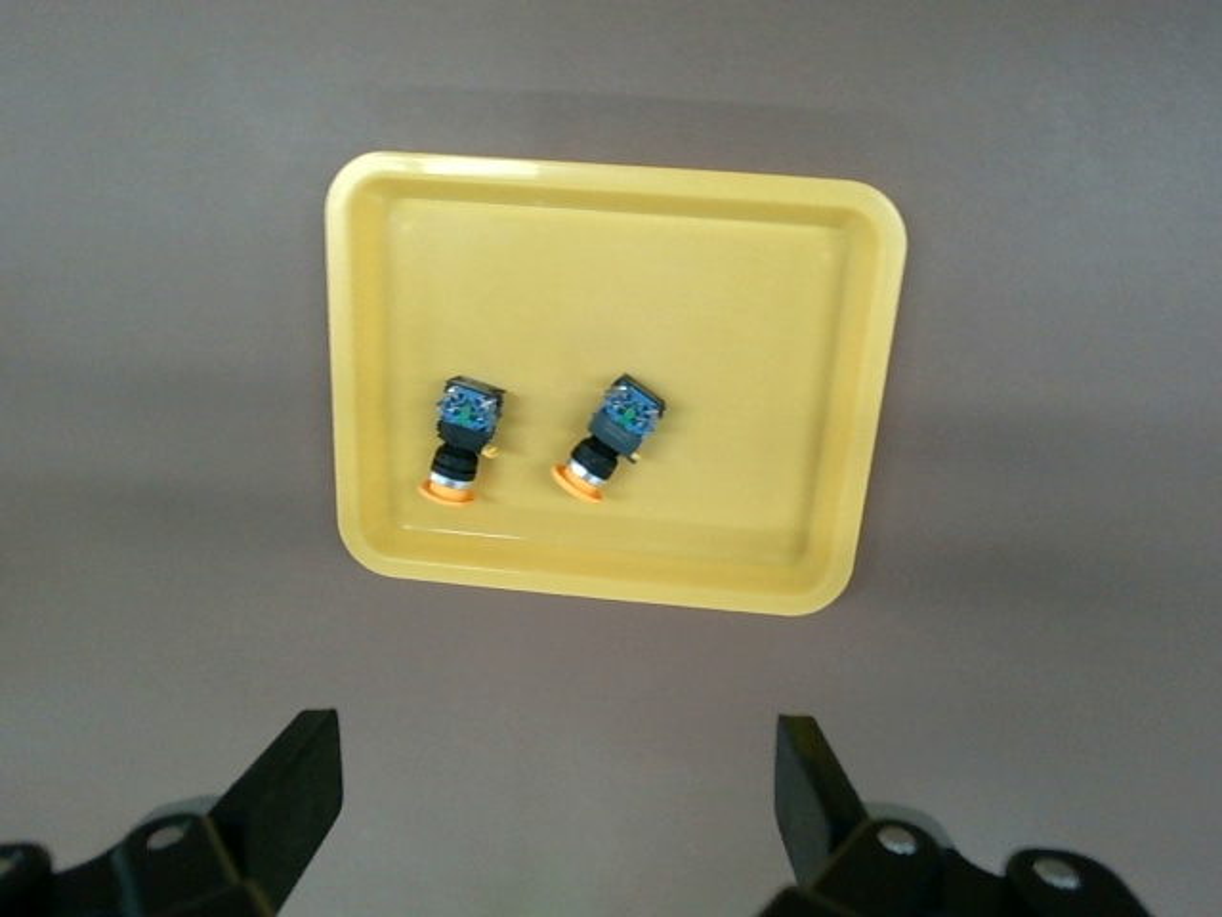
Query: Let's figure out how wide the yellow tray is. Tell me briefly.
Result: Maybe 33.2 cm.
Query: Camera-to-yellow tray range? Tell me briefly.
Result: Depth: 45.8 cm.
